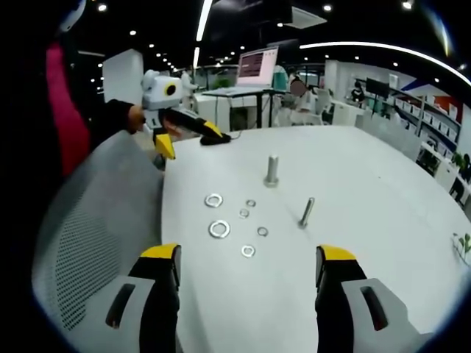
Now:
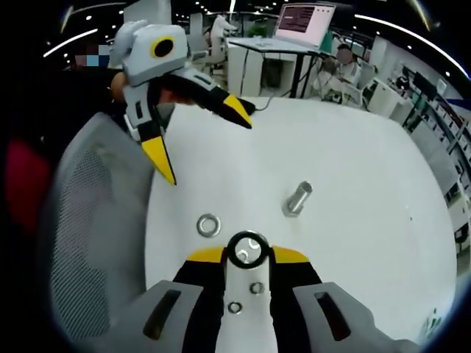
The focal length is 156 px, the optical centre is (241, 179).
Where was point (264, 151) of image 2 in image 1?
[243, 159]
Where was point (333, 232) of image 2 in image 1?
[308, 192]
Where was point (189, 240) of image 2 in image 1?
[200, 213]
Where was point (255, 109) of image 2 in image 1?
[231, 139]
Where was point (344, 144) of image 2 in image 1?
[303, 147]
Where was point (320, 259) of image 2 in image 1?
[305, 207]
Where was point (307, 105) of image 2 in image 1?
[270, 130]
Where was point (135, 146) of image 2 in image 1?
[148, 161]
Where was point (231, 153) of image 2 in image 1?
[220, 163]
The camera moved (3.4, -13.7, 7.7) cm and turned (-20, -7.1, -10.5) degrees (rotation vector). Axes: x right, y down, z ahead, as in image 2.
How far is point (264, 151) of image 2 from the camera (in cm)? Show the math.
Match in image 1: (243, 159)
Lens distortion: small
Corrected for the turn = (243, 159) rotated by (20, 7.1, 10.5) degrees = (273, 101)
Parallax in y = 101 - 151 = -50 px
Pixels from centre = 101 - 179 = -78 px
Depth = (focal length * move down - pixels from centre * move ahead) / parallax = (156 * (-13.7) - (-78) * 7.7) / (-50) = (-2137.2 - (-600.6)) / (-50) = -1536.6 / (-50) = 30.7 cm
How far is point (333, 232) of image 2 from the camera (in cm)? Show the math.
Match in image 1: (308, 192)
Lens distortion: too large to triangulate
Depth by eye: about 21.4 cm
